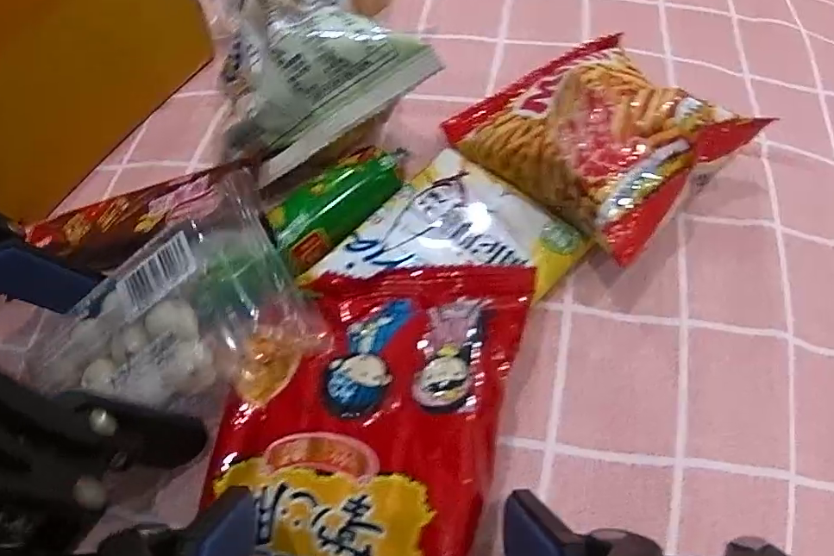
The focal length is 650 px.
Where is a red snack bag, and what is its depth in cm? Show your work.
Position in the image: (364, 466)
Edge pixels: (216, 438), (486, 485)
Size in the image = √((486 - 216)² + (485 - 438)²) = 274 px
True size ≈ 6.9 cm
Distance from the camera = focal length × true size / size in the image = 650 × 6.9 / 274 = 16.4 cm
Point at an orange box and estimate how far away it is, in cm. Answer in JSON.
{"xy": [24, 27], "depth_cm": 19.7}
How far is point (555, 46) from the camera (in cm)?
25.5
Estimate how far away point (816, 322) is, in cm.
18.0
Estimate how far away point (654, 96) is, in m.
0.178
